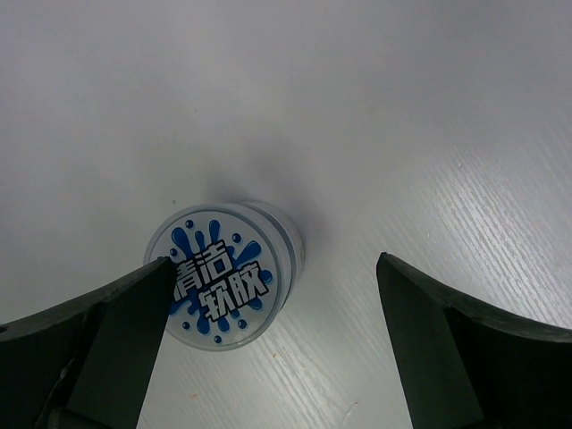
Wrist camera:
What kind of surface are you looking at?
A plain, light grey surface
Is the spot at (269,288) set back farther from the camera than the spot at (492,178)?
No.
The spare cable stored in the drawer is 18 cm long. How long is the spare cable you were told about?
The spare cable is 18 cm long.
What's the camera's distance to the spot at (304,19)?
20.0 centimeters.
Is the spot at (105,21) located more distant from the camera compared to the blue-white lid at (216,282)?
Yes.
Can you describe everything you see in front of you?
A small round container with a pale top sits on a plain, light grey surface. Its top has a blue splash design with white Chinese characters. Two dark gripper fingers reach in from the bottom corners, and the rest of the surface is bare.
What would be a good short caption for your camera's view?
Round container near dark gripper fingers
